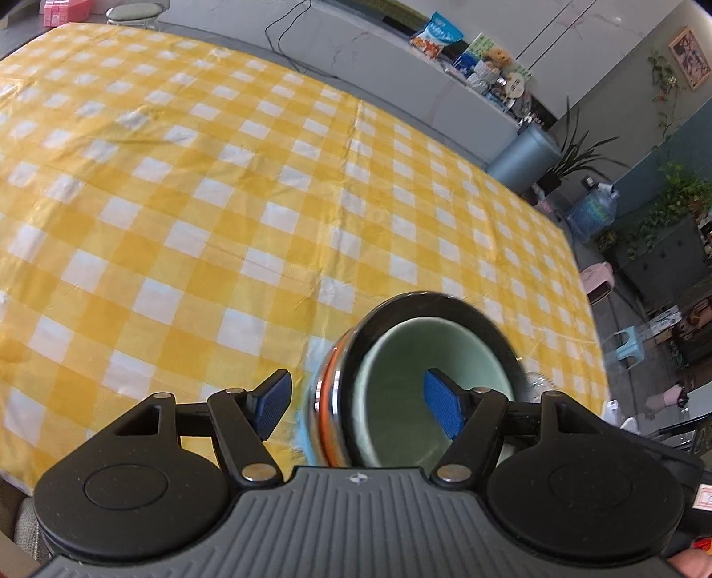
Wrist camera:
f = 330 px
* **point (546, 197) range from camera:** 195 cm.
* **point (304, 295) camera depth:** 25 cm.
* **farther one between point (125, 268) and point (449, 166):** Point (449, 166).
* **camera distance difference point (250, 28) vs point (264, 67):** 73 cm.
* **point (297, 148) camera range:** 32 cm.
